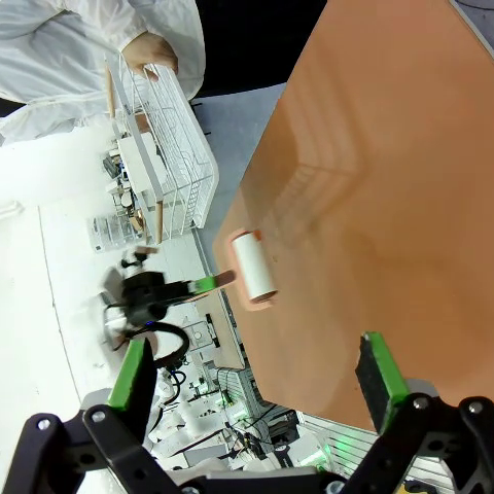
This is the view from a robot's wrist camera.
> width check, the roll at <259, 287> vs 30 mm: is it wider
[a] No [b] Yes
b
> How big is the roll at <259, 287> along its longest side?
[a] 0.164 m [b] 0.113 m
b
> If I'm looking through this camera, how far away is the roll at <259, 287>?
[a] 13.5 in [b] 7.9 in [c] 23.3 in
c
